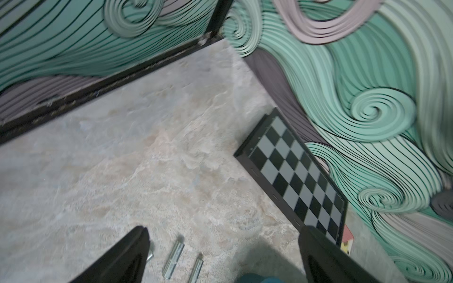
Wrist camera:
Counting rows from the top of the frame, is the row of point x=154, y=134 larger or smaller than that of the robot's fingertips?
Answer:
Smaller.
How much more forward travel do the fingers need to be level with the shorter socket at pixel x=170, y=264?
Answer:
~3.2 in.
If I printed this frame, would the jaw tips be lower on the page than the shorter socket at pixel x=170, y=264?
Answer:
No.
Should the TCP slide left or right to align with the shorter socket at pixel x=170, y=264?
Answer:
Left.
